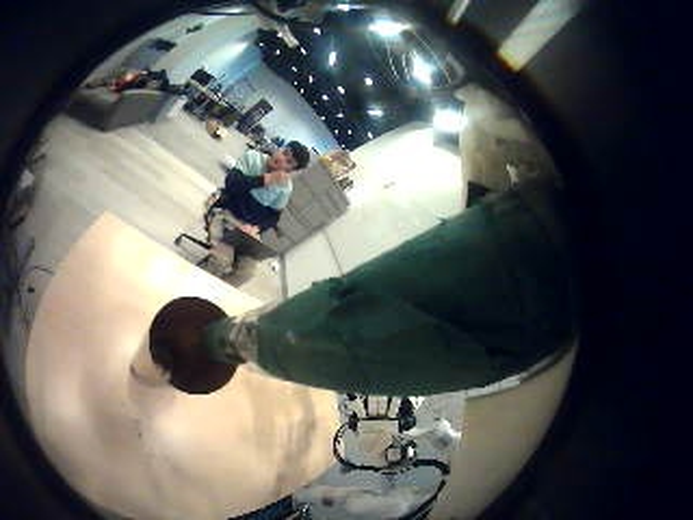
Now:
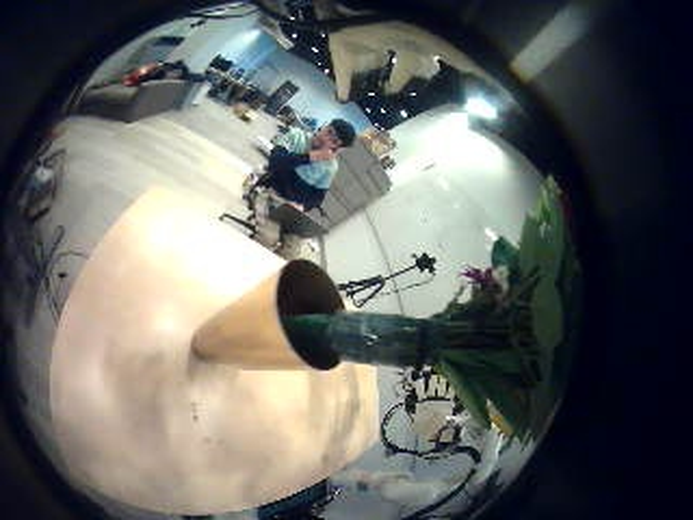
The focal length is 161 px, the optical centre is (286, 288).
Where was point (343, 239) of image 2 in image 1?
[303, 258]
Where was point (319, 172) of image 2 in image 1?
[274, 193]
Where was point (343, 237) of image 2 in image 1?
[303, 256]
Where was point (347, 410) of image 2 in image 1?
[302, 428]
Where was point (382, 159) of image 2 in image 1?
[340, 180]
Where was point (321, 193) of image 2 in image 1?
[276, 215]
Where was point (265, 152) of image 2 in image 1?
[227, 172]
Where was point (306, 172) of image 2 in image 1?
[260, 194]
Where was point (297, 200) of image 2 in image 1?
[252, 221]
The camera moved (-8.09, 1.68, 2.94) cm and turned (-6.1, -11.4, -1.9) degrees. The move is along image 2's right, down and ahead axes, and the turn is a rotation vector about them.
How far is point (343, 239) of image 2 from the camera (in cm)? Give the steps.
Same point in image 1: (303, 258)
Lens distortion: small
Without the rotation = (303, 258) rotated by (6.1, 11.4, 1.9) degrees = (339, 239)
Parallax in x = 339 − 343 = -4 px, too small to triangulate
Depth by eye ≈ 213.9 cm
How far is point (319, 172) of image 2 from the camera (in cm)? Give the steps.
Same point in image 1: (274, 193)
Lens distortion: too large to triangulate
Depth by eye ≈ 98.8 cm
